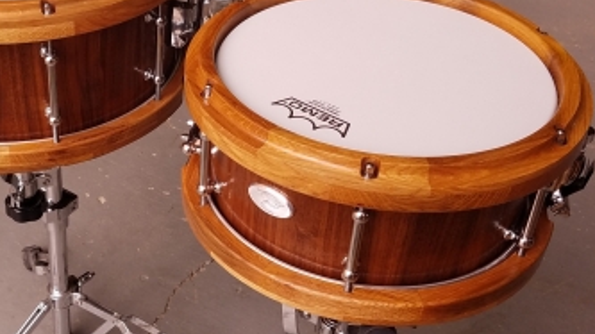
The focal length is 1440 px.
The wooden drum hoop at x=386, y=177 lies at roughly 42.9 inches from the camera.
